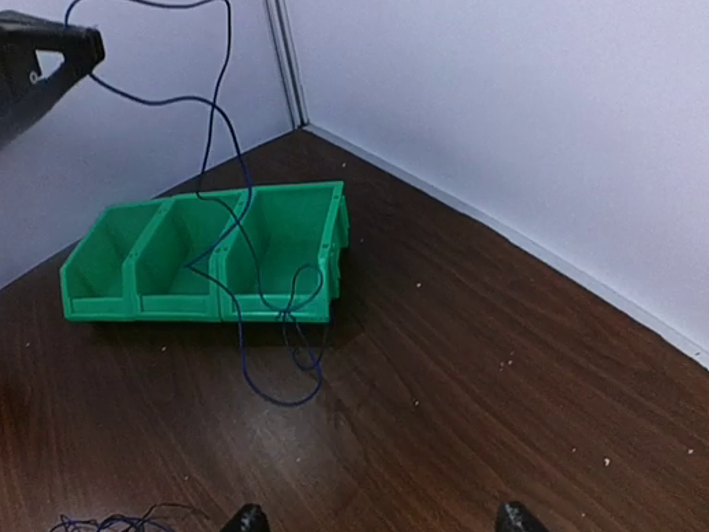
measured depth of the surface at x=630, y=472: 0.320 metres
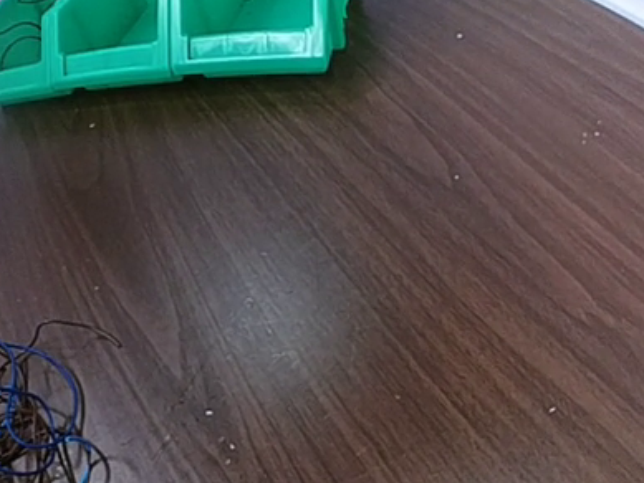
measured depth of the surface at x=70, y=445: 0.264 metres
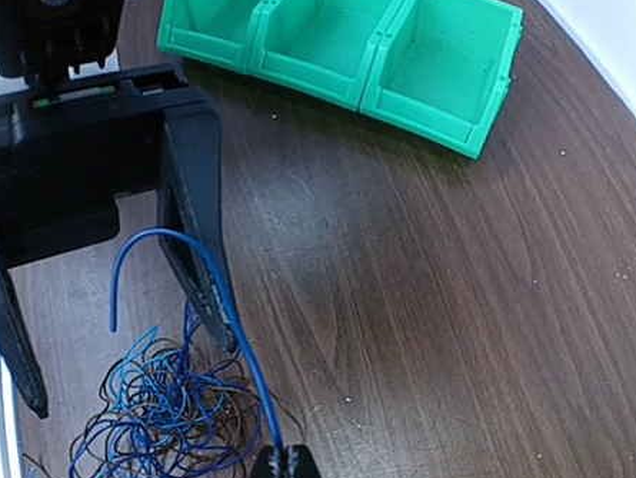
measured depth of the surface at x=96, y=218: 0.176 metres
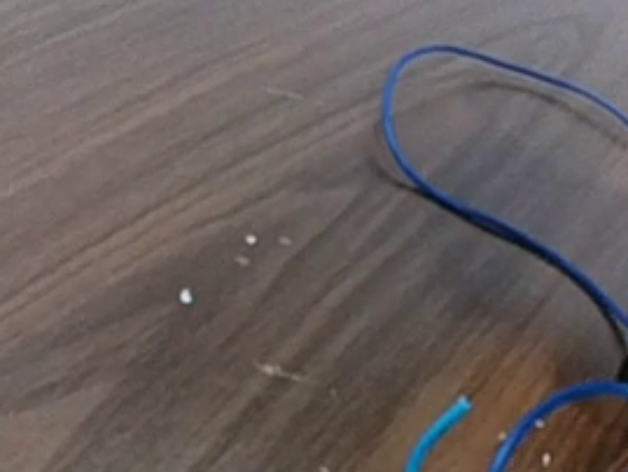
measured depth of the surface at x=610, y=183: 0.220 metres
